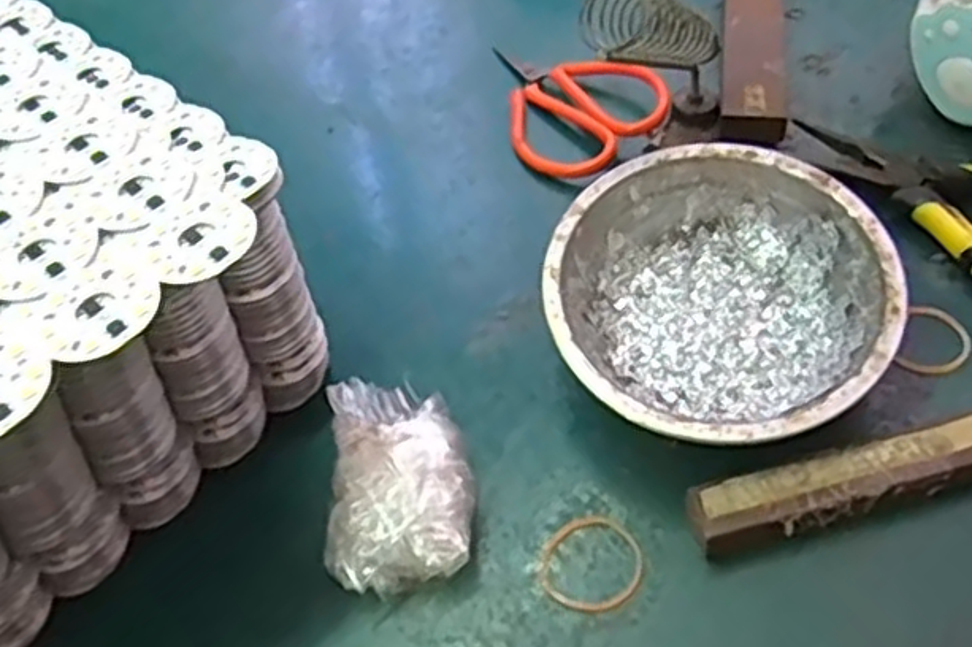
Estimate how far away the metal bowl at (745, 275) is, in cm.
35.9
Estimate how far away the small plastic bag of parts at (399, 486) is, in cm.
32.6
